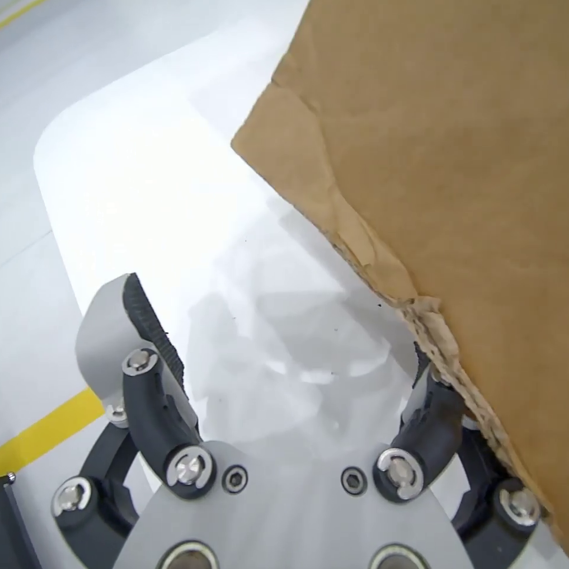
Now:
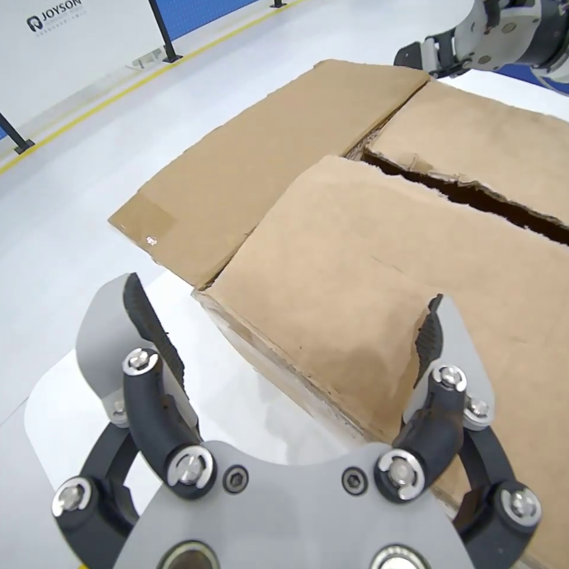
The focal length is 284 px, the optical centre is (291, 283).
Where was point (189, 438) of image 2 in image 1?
on the gripper
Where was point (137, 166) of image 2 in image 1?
[208, 1]
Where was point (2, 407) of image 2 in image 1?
[33, 228]
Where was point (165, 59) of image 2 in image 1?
out of view
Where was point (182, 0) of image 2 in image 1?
out of view
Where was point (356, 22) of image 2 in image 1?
out of view
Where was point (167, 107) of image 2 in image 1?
out of view
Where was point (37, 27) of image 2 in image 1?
out of view
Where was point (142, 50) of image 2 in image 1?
out of view
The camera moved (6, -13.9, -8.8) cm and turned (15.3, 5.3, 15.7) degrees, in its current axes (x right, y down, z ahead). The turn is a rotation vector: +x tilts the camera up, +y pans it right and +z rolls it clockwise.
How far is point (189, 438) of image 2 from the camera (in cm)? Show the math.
Same point in image 1: it moves with the camera, so can't triangulate
Depth ≈ 6.7 cm
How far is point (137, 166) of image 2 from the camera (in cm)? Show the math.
Same point in image 1: (208, 1)
Lens distortion: too large to triangulate
Depth ≈ 162.7 cm
